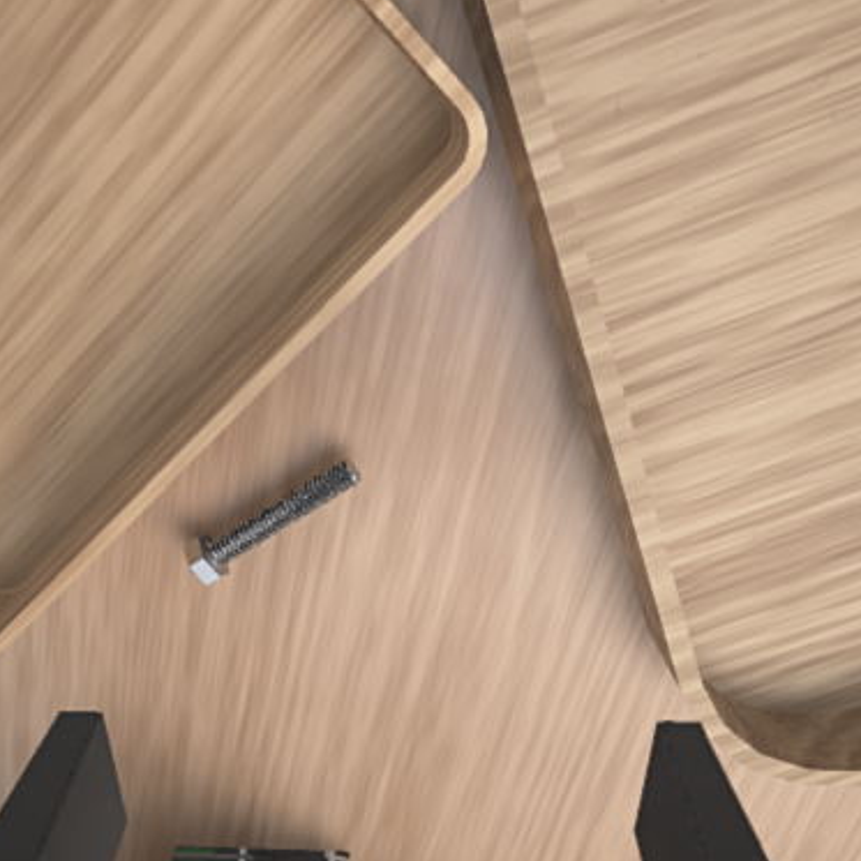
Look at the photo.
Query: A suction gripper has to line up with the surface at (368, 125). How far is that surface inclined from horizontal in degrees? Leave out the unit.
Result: 0
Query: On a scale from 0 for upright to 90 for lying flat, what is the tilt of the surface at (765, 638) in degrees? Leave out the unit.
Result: 90
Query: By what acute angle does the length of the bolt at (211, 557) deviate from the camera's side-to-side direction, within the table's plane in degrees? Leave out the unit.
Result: 32
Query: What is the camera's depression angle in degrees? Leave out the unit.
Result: 65
